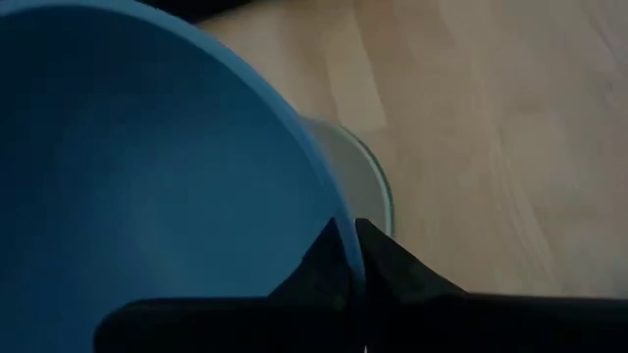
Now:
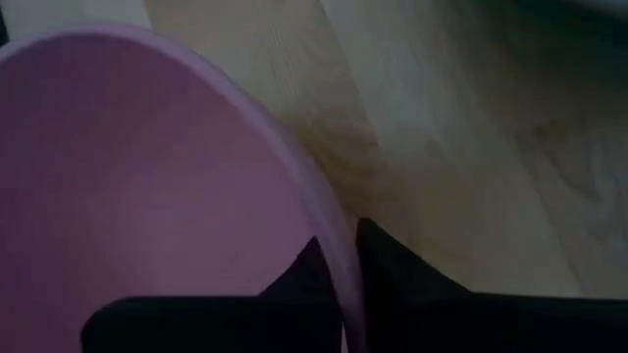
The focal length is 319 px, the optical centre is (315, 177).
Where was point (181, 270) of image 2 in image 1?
out of view
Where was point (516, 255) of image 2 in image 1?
out of view
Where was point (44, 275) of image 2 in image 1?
out of view
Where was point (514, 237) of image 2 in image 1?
out of view
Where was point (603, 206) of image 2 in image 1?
out of view
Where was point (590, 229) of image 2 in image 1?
out of view
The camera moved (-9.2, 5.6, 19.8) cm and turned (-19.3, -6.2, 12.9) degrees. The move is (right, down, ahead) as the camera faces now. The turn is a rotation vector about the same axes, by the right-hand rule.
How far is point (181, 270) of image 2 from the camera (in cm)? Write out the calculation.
In image 1: out of view, so can't triangulate
Depth ≈ 14.7 cm
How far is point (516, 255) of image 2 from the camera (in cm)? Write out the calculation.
In image 1: out of view, so can't triangulate
Depth ≈ 10.8 cm
